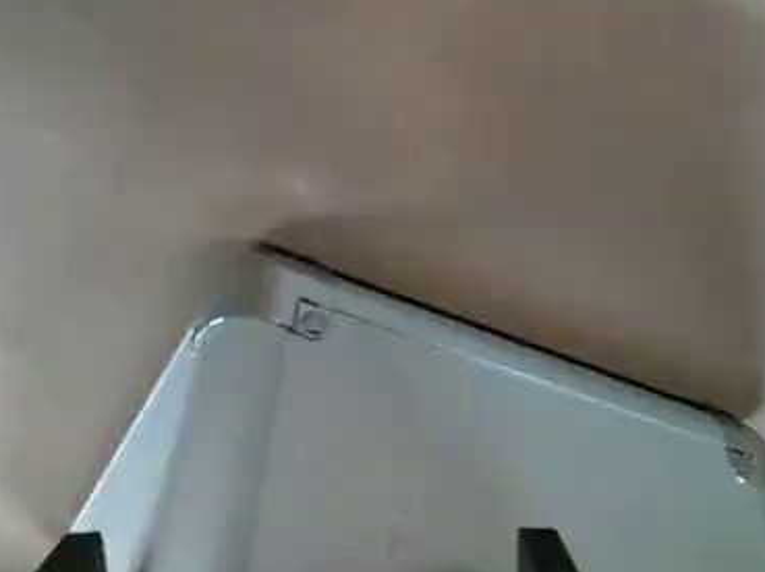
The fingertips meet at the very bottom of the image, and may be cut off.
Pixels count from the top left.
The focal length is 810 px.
1. Tell me the sideways offset of the case near (484, 490) relative to the end effector.
3.3 cm right
2. What's the approach-axis offset to the case near (484, 490) from the fingertips?
0.7 cm
